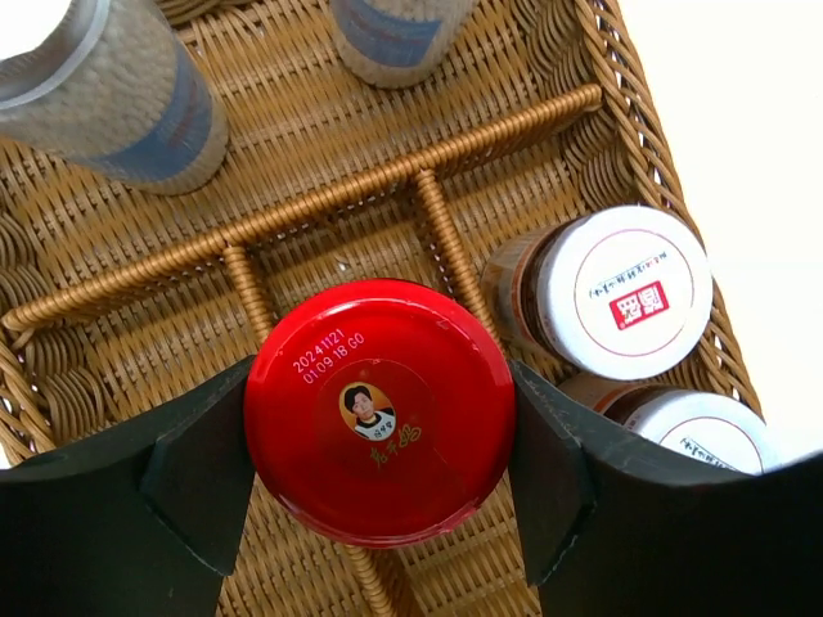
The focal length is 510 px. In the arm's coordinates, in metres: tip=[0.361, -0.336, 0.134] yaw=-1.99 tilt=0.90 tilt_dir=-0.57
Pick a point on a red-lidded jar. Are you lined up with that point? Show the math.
Red-lidded jar: pixel (381, 388)
Going straight down, the gripper lands at: (383, 370)
Error right in the image ≈ -0.005 m
Error up in the image ≈ 0.000 m
Image right, in the arm's axes = (cos(yaw), sin(yaw)) = (cos(-1.99), sin(-1.99)) = (-0.407, -0.913)
Image up, in the arm's axes = (-sin(yaw), cos(yaw)) = (0.913, -0.407)
Move = error right × image right + error up × image up = -0.005 × (-0.407, -0.913) + 0.000 × (0.913, -0.407) = (0.002, 0.005) m
Goal = tip + move = (0.361, -0.336) + (0.002, 0.005) = (0.363, -0.331) m
Length of the move = √(0.002² + 0.005²) = 0.005 m
Lined up (within 0.02 m)? 0.005 < 0.02, so yes
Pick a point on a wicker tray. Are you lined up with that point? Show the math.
Wicker tray: pixel (135, 292)
Going straight down, the gripper lands at: (383, 370)
Error right in the image ≈ -0.094 m
Error up in the image ≈ 0.026 m
Image right, in the arm's axes = (cos(yaw), sin(yaw)) = (cos(-1.99), sin(-1.99)) = (-0.407, -0.913)
Image up, in the arm's axes = (-sin(yaw), cos(yaw)) = (0.913, -0.407)
Move = error right × image right + error up × image up = -0.094 × (-0.407, -0.913) + 0.026 × (0.913, -0.407) = (0.062, 0.075) m
Goal = tip + move = (0.361, -0.336) + (0.062, 0.075) = (0.423, -0.261) m
Length of the move = √(0.062² + 0.075²) = 0.097 m
Lined up (within 0.02 m)? 0.097 ≥ 0.02, so no
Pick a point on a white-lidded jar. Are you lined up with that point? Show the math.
White-lidded jar: pixel (607, 289)
Going straight down, the gripper lands at: (383, 370)
Error right in the image ≈ 0.079 m
Error up in the image ≈ 0.026 m
Image right, in the arm's axes = (cos(yaw), sin(yaw)) = (cos(-1.99), sin(-1.99)) = (-0.407, -0.913)
Image up, in the arm's axes = (-sin(yaw), cos(yaw)) = (0.913, -0.407)
Move = error right × image right + error up × image up = 0.079 × (-0.407, -0.913) + 0.026 × (0.913, -0.407) = (-0.008, -0.083) m
Goal = tip + move = (0.361, -0.336) + (-0.008, -0.083) = (0.353, -0.419) m
Length of the move = √((-0.008)² + (-0.083)²) = 0.083 m
Lined up (within 0.02 m)? 0.083 ≥ 0.02, so no
